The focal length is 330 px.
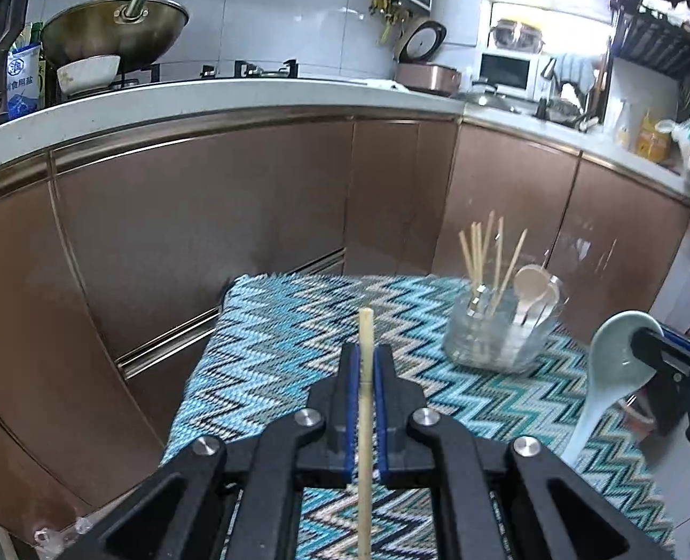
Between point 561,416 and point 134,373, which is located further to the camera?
point 134,373

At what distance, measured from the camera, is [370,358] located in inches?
4.75

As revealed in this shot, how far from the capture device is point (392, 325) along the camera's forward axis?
49.4cm

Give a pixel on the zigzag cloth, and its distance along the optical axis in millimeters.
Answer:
[276,334], 463 millimeters

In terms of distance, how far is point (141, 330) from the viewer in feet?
1.465

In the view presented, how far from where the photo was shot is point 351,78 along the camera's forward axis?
127.2cm

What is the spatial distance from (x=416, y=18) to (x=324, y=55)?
58.1cm

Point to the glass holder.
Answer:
(498, 337)

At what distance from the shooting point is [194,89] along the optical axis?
1.139 ft

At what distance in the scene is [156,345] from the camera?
1.554 feet

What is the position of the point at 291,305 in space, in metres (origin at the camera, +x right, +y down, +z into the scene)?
(-0.085, 0.041, 0.519)

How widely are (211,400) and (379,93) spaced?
66.3 cm

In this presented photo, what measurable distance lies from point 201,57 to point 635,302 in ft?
5.465

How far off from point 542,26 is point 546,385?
1.722 m

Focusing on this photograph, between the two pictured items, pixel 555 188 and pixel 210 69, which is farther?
pixel 555 188

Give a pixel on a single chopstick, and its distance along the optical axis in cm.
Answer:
(366, 436), 11.4 cm

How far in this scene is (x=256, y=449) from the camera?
0.229 feet

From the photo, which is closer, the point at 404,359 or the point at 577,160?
the point at 404,359

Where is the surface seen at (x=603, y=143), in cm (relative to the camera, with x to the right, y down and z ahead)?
(79.6, -42.2, 71.7)

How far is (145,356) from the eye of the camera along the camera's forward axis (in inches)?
18.09
